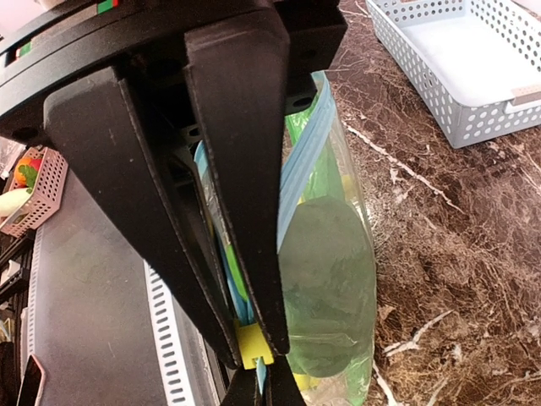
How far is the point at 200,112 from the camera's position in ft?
0.159

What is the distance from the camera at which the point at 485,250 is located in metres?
0.215

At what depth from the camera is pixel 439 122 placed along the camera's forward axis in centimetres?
28.5

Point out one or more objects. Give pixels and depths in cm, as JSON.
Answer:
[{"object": "slider", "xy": [256, 345], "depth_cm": 7.1}]

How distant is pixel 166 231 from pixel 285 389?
1.91 inches

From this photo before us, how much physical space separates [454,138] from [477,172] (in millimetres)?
45

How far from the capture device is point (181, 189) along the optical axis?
0.091 meters

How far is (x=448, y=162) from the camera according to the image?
0.270 metres

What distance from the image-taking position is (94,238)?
44.4 cm

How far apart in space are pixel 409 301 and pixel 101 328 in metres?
0.392

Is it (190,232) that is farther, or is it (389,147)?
(389,147)

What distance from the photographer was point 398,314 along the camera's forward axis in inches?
8.91

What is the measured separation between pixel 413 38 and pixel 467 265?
0.362 meters

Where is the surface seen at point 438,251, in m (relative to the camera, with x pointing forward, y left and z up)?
(0.236, -0.165, -0.045)

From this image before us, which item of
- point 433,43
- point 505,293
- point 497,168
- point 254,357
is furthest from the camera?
point 433,43

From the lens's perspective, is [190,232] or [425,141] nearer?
[190,232]

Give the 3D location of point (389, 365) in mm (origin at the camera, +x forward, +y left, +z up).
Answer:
(208, -110, -140)

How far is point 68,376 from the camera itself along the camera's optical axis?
1.076 ft
